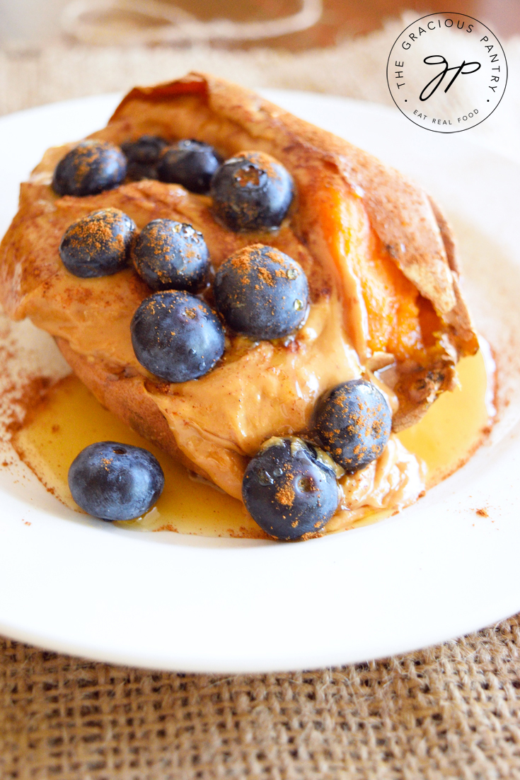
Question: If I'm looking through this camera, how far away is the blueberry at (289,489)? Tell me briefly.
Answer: The range from the camera to the blueberry at (289,489) is 15.6 centimetres.

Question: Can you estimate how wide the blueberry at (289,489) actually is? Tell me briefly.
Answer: For the blueberry at (289,489), the width is 1.6 centimetres.

